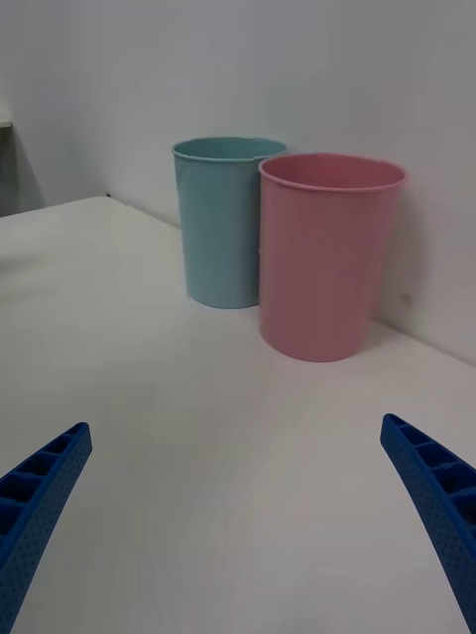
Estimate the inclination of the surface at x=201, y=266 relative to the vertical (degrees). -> 3 degrees
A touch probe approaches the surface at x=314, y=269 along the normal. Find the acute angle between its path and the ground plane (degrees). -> 1 degree
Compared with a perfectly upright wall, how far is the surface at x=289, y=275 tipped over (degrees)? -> 1 degree
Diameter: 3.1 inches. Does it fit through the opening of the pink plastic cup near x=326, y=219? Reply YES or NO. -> YES
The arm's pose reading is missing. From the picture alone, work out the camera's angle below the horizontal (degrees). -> 34 degrees
